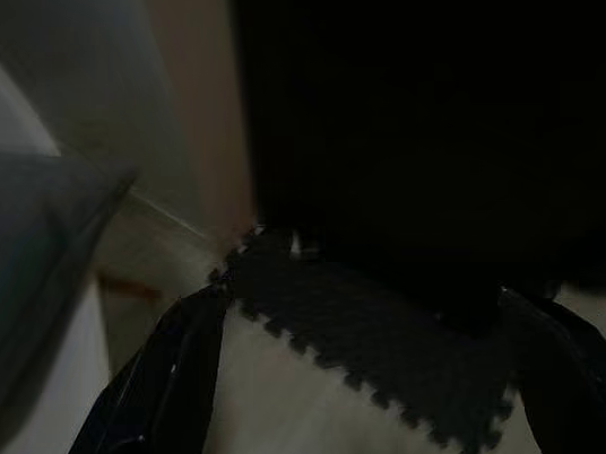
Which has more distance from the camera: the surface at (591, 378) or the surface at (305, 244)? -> the surface at (305, 244)
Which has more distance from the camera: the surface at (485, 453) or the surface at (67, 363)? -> the surface at (485, 453)
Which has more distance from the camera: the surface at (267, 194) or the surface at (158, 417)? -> the surface at (267, 194)
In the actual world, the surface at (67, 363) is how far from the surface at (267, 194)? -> ~498 mm
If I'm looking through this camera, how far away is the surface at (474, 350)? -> ~831 mm
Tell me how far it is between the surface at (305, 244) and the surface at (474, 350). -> ~373 mm
